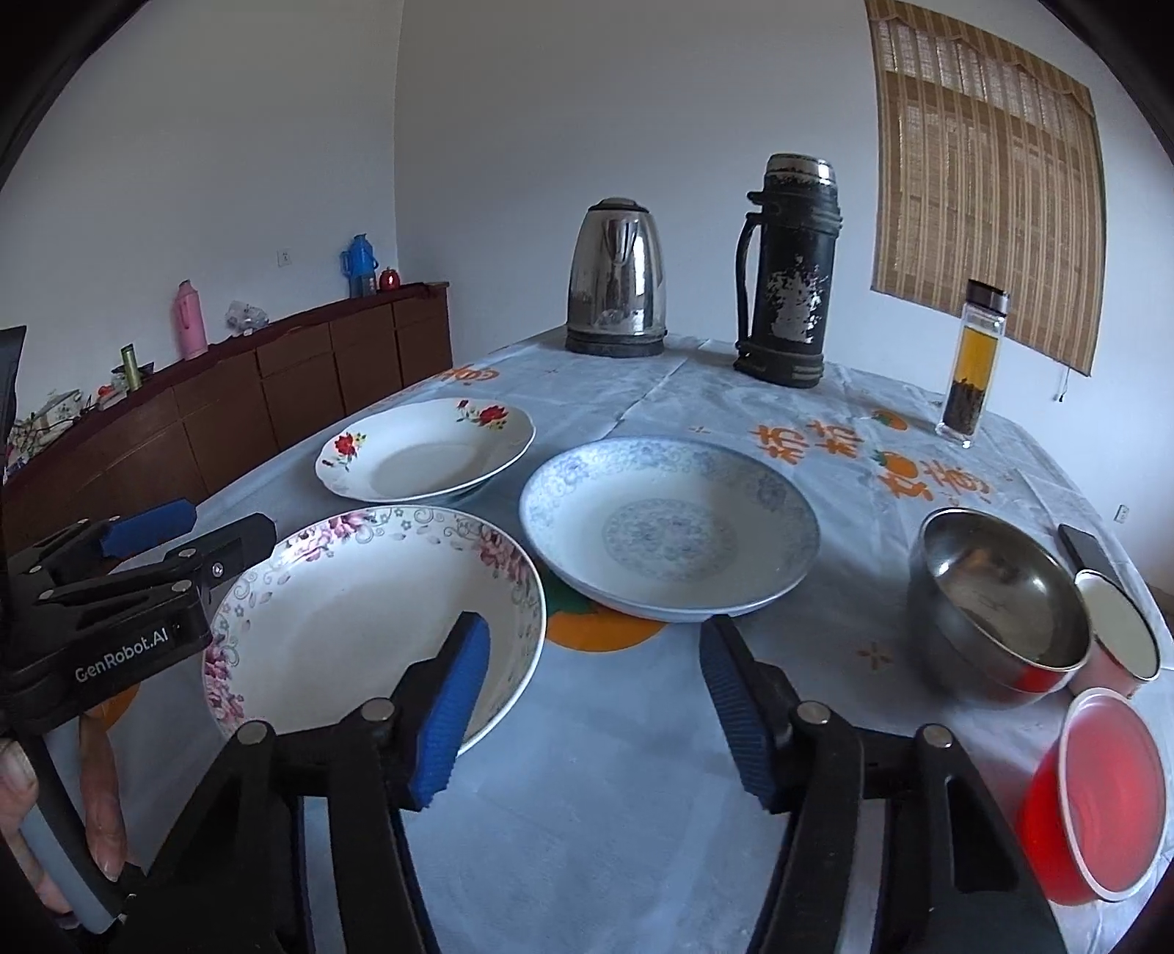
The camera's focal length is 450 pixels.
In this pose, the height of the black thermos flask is 30.6cm.
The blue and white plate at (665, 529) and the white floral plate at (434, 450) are 21.4cm apart.
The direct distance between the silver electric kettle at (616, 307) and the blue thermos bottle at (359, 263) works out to 217.0cm.
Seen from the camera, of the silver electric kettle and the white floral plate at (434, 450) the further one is the silver electric kettle.
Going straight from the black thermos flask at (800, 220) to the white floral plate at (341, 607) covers 62.0cm.
